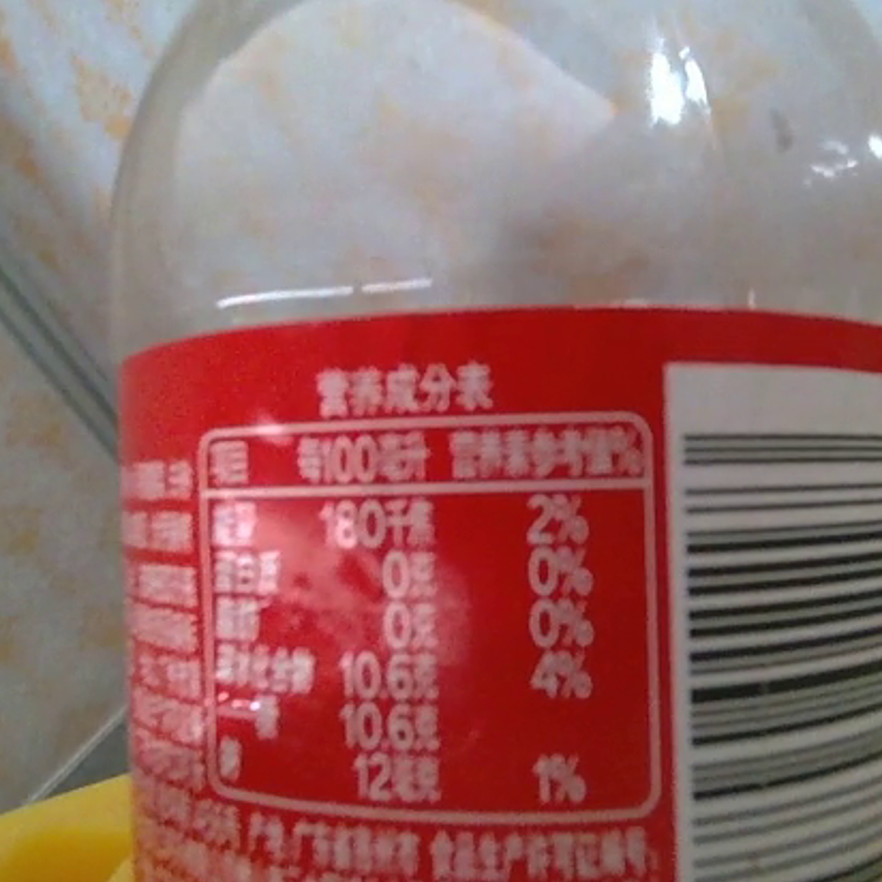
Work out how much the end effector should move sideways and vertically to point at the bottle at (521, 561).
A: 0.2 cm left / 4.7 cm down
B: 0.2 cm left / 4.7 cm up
B
